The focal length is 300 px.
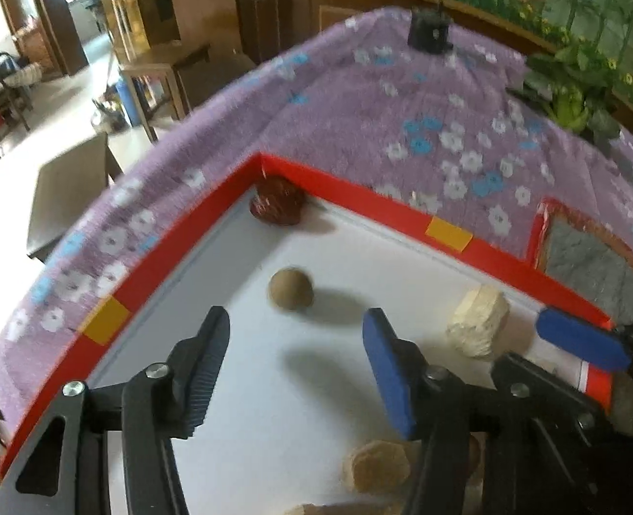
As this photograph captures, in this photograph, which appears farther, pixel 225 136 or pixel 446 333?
pixel 225 136

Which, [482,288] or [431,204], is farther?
[431,204]

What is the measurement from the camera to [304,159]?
21.6cm

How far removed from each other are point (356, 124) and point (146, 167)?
6.95 inches

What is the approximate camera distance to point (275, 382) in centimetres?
12.9

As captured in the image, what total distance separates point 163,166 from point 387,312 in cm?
18.2

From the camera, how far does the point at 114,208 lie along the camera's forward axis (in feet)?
0.563

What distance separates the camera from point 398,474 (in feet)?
0.303

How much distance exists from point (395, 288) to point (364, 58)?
30.1cm

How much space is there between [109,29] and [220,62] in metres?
1.172

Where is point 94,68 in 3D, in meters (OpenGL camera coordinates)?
(-2.278, 1.953, -2.002)

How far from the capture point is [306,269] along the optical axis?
16.2 centimetres

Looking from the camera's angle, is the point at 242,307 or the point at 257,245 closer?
the point at 242,307

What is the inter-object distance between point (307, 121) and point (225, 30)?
4.301 feet

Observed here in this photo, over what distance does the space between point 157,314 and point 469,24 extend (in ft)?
4.338

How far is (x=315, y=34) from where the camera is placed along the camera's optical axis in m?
1.101

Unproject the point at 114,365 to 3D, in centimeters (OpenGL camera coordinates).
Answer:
(-10.4, -5.8, -12.3)

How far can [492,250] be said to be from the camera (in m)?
0.144

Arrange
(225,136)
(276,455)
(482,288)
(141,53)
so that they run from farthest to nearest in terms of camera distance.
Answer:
1. (141,53)
2. (225,136)
3. (482,288)
4. (276,455)

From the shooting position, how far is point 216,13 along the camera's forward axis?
38.73 inches

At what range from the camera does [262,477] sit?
104 millimetres

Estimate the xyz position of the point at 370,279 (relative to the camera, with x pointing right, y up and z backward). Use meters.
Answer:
(0.029, -0.012, -0.161)

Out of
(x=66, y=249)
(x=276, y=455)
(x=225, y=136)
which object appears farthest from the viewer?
(x=225, y=136)
